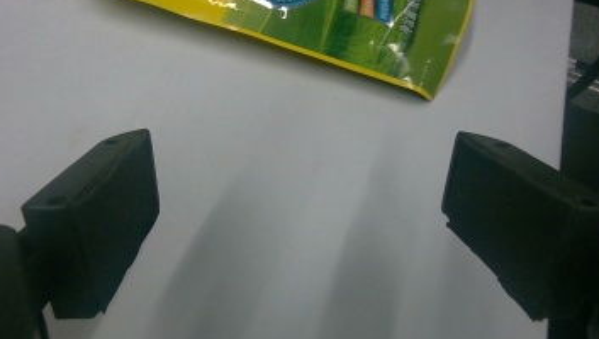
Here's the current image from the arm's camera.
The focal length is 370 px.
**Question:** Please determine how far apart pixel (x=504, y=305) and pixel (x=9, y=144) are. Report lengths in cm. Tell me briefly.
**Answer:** Measured in 3D, the distance from pixel (x=504, y=305) to pixel (x=9, y=144) is 17.3 centimeters.

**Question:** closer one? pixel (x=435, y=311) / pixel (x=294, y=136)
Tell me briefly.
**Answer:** In the depth comparison of pixel (x=435, y=311) and pixel (x=294, y=136), the closer one is pixel (x=435, y=311).

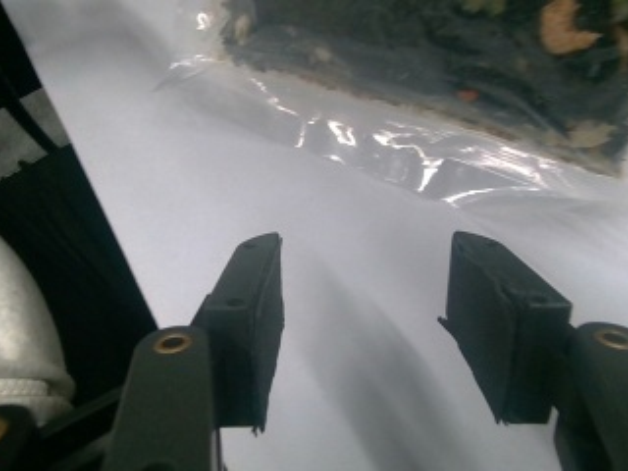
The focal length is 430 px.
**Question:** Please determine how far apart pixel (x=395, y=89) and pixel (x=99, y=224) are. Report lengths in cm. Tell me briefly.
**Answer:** Measured in 3D, the distance from pixel (x=395, y=89) to pixel (x=99, y=224) is 23.2 centimeters.

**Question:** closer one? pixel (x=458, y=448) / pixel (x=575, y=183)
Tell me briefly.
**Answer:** In the depth comparison of pixel (x=458, y=448) and pixel (x=575, y=183), the closer one is pixel (x=458, y=448).

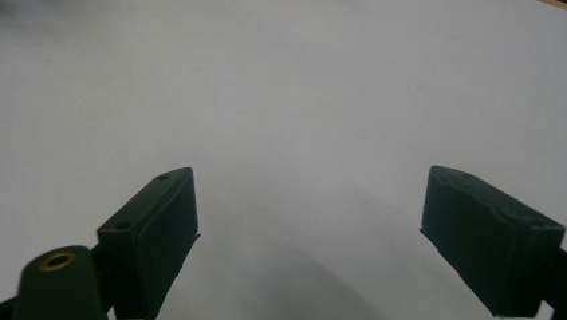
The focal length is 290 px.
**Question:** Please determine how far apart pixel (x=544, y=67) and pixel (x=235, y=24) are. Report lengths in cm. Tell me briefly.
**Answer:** Measured in 3D, the distance from pixel (x=544, y=67) to pixel (x=235, y=24) is 26.5 centimeters.

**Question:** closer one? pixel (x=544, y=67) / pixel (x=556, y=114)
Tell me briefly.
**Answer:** In the depth comparison of pixel (x=544, y=67) and pixel (x=556, y=114), the closer one is pixel (x=556, y=114).

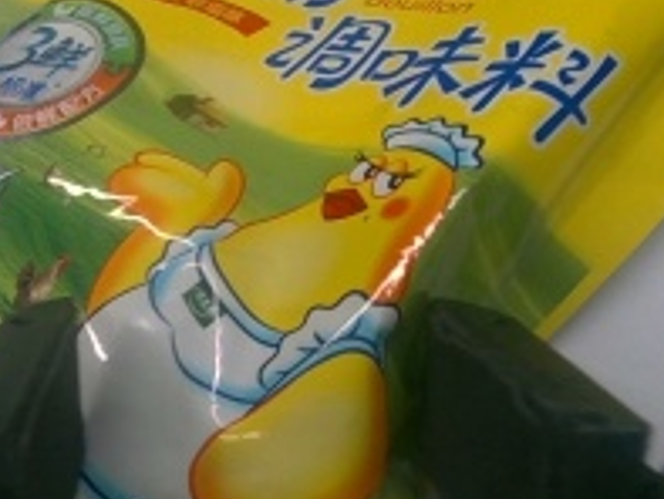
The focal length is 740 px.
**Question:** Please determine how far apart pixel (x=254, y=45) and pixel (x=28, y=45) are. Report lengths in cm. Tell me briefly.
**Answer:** Measured in 3D, the distance from pixel (x=254, y=45) to pixel (x=28, y=45) is 4.3 centimeters.

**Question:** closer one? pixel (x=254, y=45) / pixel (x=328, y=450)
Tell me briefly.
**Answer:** In the depth comparison of pixel (x=254, y=45) and pixel (x=328, y=450), the closer one is pixel (x=328, y=450).

